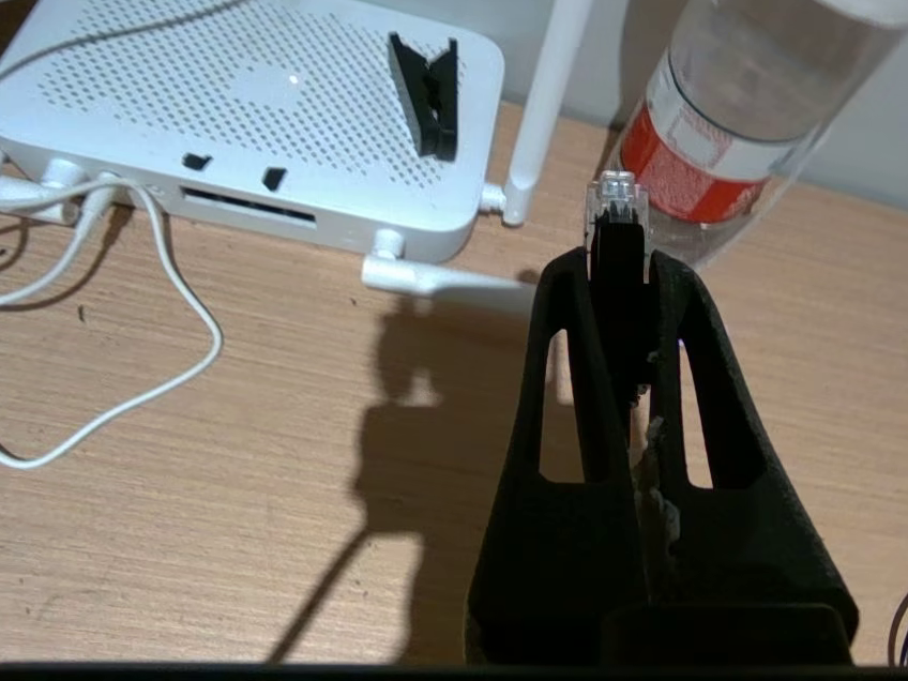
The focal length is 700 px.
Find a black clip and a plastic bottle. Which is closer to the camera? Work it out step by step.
Black clip: at (427, 103), depth ≈ 31.6 cm
Plastic bottle: at (740, 114), depth ≈ 24.4 cm
Depths: 24.4 < 31.6
Closer: plastic bottle
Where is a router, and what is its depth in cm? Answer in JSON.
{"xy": [237, 91], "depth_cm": 30.5}
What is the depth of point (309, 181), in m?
0.294
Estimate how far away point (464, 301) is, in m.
0.315
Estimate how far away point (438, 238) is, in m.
0.303
